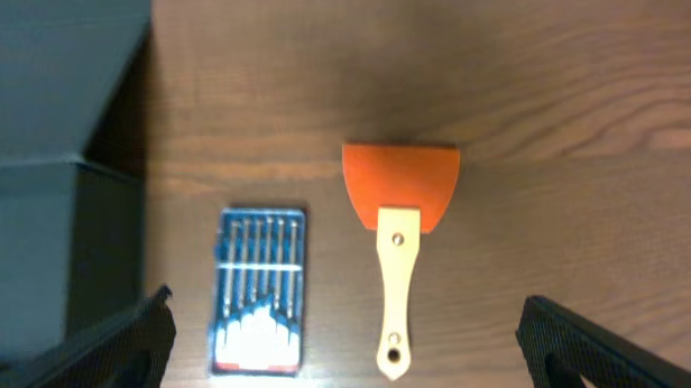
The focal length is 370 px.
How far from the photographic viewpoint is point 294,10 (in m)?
0.342

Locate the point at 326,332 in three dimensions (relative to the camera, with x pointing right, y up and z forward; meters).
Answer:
(-0.015, -0.112, 0.294)

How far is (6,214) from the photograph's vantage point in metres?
0.310

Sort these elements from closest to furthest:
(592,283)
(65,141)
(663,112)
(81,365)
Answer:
(81,365), (65,141), (592,283), (663,112)

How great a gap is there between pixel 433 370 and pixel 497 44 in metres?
0.289

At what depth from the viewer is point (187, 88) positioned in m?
0.332

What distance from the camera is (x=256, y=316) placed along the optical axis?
0.972 feet

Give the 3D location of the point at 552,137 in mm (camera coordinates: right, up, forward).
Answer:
(181, 50, 317)

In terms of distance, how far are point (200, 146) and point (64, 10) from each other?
196 millimetres

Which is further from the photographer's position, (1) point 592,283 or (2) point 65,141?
(1) point 592,283

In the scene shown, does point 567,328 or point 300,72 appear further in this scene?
point 300,72

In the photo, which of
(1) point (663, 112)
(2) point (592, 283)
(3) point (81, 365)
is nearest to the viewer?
(3) point (81, 365)

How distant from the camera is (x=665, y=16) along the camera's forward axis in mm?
333

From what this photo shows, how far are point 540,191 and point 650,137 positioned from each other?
0.110m

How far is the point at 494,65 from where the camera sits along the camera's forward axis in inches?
12.96

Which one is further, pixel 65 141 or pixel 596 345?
pixel 65 141

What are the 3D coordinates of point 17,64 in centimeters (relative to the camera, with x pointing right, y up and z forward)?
(-30.4, 12.0, 33.2)

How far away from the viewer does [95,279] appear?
10.25 inches

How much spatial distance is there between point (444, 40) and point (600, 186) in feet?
0.611

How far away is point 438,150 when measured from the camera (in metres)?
0.305

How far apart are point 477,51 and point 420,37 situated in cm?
5.4

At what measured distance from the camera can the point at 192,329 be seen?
0.296 meters

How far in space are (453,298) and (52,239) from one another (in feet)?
1.127
